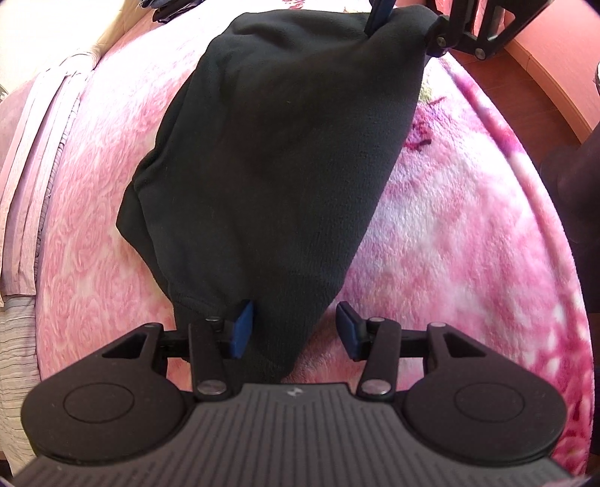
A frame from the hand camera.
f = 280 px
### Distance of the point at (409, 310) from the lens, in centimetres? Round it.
~17 centimetres

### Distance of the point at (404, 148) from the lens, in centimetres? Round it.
~20 centimetres

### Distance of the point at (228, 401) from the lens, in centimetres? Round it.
~6 centimetres

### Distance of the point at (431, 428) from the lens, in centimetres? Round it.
~4 centimetres

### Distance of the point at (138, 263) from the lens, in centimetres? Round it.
~26 centimetres

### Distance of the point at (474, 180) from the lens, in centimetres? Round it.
~17 centimetres

